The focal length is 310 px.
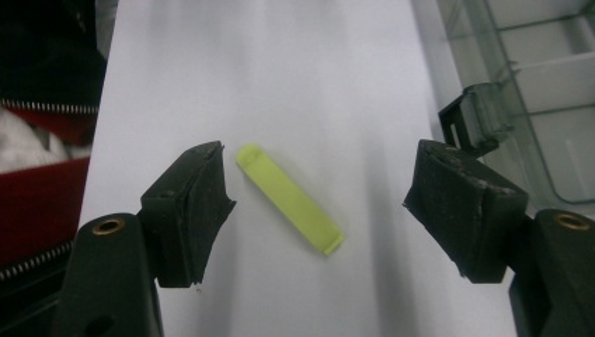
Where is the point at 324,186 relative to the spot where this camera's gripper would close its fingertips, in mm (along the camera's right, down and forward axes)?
(4, 2, 33)

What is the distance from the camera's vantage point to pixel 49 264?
0.17 metres

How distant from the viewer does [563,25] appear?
14.9 cm

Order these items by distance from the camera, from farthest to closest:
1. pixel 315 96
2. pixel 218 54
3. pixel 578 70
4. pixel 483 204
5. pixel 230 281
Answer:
1. pixel 218 54
2. pixel 315 96
3. pixel 230 281
4. pixel 578 70
5. pixel 483 204

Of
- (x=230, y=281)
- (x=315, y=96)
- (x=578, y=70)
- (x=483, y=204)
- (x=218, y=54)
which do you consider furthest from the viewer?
(x=218, y=54)

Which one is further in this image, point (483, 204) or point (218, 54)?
point (218, 54)

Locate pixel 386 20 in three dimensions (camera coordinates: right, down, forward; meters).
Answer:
(0.050, -0.082, 0.169)

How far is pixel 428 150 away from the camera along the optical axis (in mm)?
94

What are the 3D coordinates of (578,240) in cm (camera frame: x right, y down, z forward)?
(5.7, 1.5, 6.1)

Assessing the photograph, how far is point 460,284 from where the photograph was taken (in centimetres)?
12.3

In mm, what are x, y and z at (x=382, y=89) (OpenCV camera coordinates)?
(44, -40, 156)

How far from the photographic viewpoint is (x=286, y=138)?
0.512 feet

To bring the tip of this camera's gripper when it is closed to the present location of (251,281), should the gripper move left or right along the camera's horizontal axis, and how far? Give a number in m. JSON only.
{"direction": "left", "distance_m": 0.029}

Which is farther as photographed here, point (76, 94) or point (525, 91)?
point (76, 94)

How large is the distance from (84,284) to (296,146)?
11.3 centimetres

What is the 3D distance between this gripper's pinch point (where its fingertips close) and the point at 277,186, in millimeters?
30

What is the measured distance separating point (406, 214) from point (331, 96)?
0.229ft

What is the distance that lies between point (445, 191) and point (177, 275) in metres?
0.07

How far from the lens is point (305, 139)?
0.15 meters

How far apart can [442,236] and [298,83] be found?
109 mm

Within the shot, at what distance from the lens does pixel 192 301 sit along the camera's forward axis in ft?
0.46

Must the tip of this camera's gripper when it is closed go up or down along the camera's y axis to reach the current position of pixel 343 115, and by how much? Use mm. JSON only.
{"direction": "up", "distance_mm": 33}

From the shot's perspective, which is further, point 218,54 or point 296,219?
point 218,54

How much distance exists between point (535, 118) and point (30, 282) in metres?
0.27

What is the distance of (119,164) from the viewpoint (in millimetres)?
169

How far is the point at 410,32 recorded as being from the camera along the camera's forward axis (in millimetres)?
164
